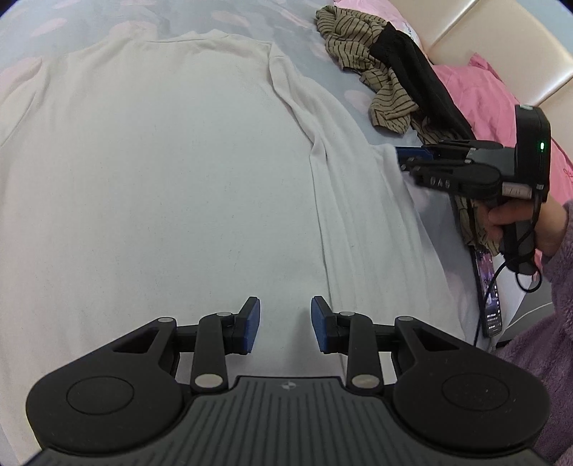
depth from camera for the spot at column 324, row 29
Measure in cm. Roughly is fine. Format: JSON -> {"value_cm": 41}
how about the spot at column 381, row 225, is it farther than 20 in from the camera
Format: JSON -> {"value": false}
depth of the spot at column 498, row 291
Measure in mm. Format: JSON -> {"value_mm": 335}
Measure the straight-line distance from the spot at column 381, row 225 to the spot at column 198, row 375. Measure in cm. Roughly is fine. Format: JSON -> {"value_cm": 23}
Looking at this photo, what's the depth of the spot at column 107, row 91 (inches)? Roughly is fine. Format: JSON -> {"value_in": 7}
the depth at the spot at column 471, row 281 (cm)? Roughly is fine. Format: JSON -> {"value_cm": 30}
